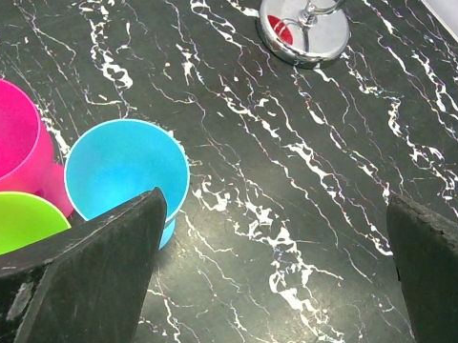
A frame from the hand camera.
Query: If a robot that mixes up left and right were told to grab the one on the right in this view, which of the blue cup at (125, 157) or the pink cup at (16, 152) would it grab?
Result: the pink cup
Query: If the wrist camera rolled 180 degrees about its lens axis, on which side of the green cup at (16, 219) would the blue cup at (125, 157) appear, left or right?
Result: left
Query: If the green cup at (16, 219) were knocked straight sideways toward the farther of the photo's left and right edges, which edge would it head for, right or left?
Result: right
Query: Suppose the image is mirrored top-to-bottom; is the pink cup at (16, 152) then positioned lower in it than the green cup at (16, 219)?
Result: yes
Query: Could a small rightward step, from the camera's view, help line the gripper up with the pink cup at (16, 152)?
Result: no
